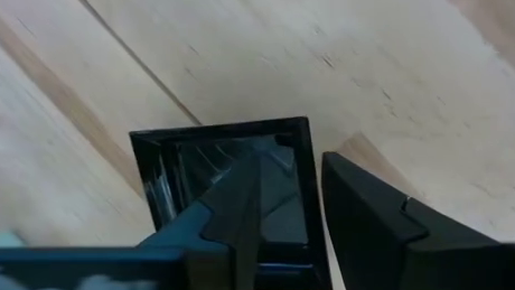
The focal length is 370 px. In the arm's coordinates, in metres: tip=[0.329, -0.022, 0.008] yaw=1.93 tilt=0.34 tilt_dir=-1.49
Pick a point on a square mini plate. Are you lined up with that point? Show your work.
Square mini plate: pixel (284, 197)
Going straight down, the gripper lands at: (308, 157)
Error right in the picture ≈ -0.007 m
Error up in the picture ≈ -0.015 m
Picture right, in the arm's axes = (cos(yaw), sin(yaw)) = (cos(1.93), sin(1.93)) = (-0.352, 0.936)
Picture up, in the arm's axes = (-sin(yaw), cos(yaw)) = (-0.936, -0.352)
Move = error right × picture right + error up × picture up = -0.007 × (-0.352, 0.936) + (-0.015) × (-0.936, -0.352) = (0.017, -0.001) m
Target = tip + move = (0.329, -0.022) + (0.017, -0.001) = (0.346, -0.023) m
Length of the move = √(0.017² + (-0.001)²) = 0.017 m
Lined up (within 0.02 m)? 0.017 < 0.02, so yes
